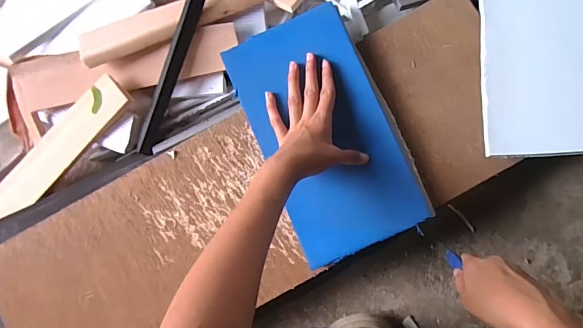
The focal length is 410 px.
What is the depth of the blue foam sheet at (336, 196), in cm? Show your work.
Opposite edges: (275, 26), (374, 244)
Physical size ≈ 28.4 cm
Size in the image = √((374 − 275)² + (244 − 26)²) = 239 px
Distance = focal length × physical size ÷ size in the image = 410 × 28.4 ÷ 239 = 48.7 cm
